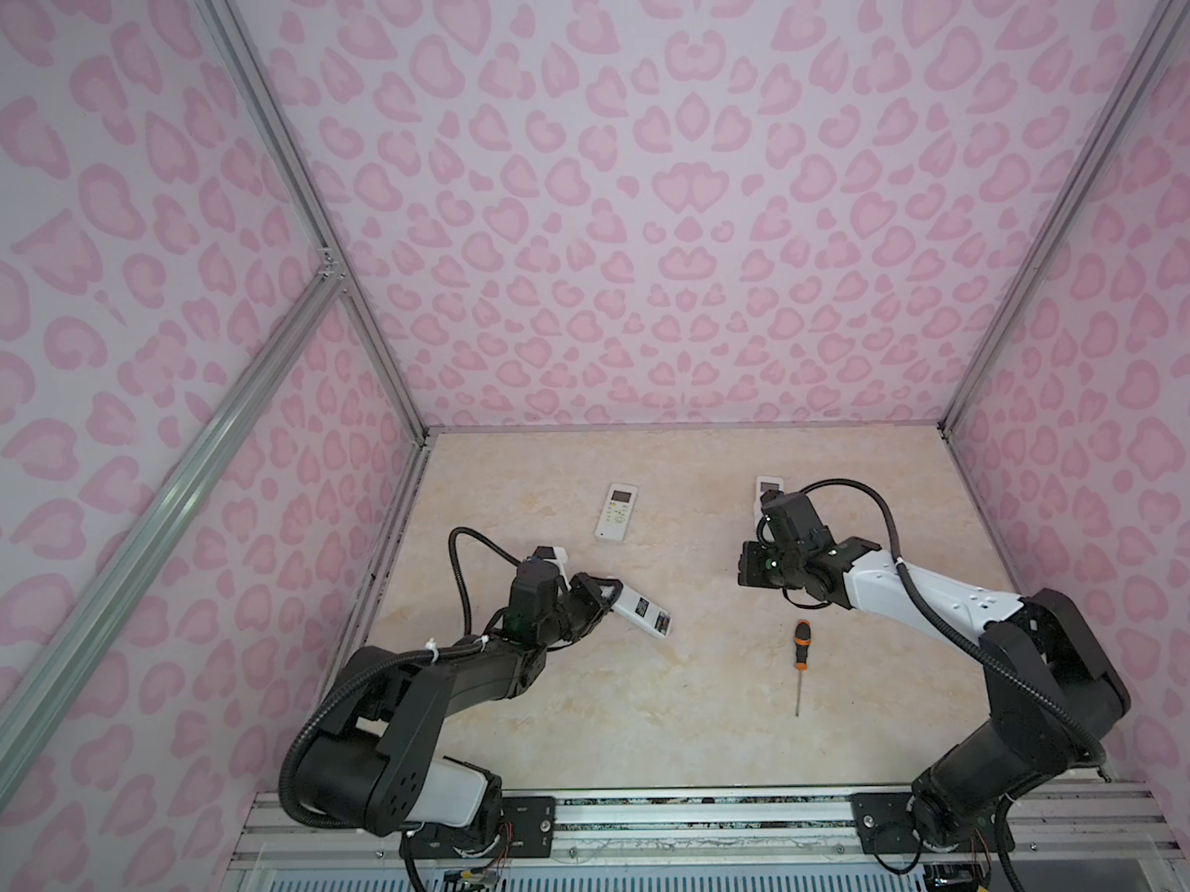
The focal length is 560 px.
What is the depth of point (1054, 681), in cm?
45.8
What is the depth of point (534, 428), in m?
1.245
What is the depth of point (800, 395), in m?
1.209
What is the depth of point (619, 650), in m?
0.909
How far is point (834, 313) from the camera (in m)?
1.061
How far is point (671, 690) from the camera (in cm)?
86.9
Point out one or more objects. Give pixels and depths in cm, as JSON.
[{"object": "orange black screwdriver", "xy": [802, 636], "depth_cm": 91.4}, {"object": "white remote control", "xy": [617, 510], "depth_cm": 106.8}, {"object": "aluminium base rail", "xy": [671, 826], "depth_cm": 76.1}]
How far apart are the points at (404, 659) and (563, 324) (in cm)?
72.4
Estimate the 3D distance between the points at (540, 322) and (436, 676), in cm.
74.8
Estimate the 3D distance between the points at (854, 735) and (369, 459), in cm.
98.4
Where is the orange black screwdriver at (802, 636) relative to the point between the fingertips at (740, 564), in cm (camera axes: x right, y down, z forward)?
10.0, 11.7, -0.9
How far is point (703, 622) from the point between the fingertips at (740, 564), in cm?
11.9
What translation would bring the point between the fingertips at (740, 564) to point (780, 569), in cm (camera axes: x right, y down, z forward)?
3.5, -1.5, -14.0
